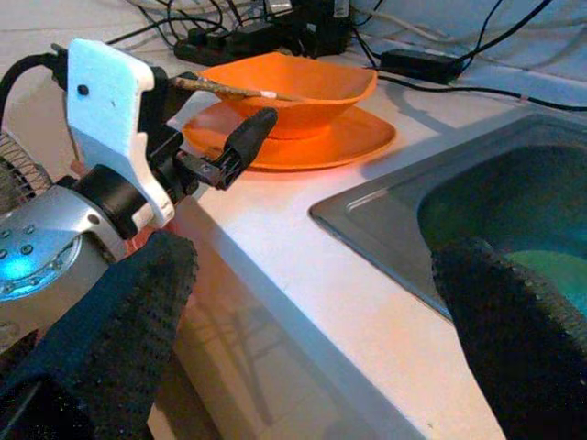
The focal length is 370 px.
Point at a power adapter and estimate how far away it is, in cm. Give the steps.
Position in the image: (438, 69)
Edges: (381, 59), (460, 72)
Size in pixels = sqrt((460 - 381)**2 + (72 - 59)**2) = 80 px
Actual size ~ 13.4 cm
Distance from the camera = focal length * actual size / size in pixels = 370 * 13.4 / 80 = 62.0 cm
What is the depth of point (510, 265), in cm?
7.5
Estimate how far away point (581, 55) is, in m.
0.48
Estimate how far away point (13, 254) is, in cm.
17.2
